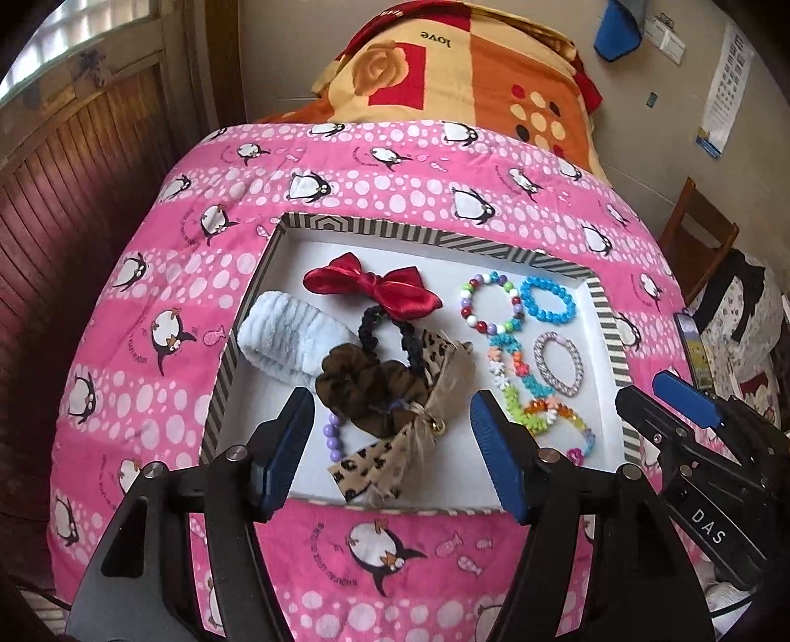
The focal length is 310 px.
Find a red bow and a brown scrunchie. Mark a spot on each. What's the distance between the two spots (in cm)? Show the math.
Red bow: at (401, 293), depth ≈ 23.8 cm
Brown scrunchie: at (358, 386), depth ≈ 17.8 cm
Difference across the image ≈ 6.8 cm
Depth difference = 23.8 − 17.8 = 6.0 cm
Distance = √(difference across the image² + depth difference²) = √(6.8² + 6.0²) = 9.1 cm
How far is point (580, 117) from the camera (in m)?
0.41
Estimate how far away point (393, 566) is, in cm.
15.8
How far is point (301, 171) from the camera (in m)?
0.33
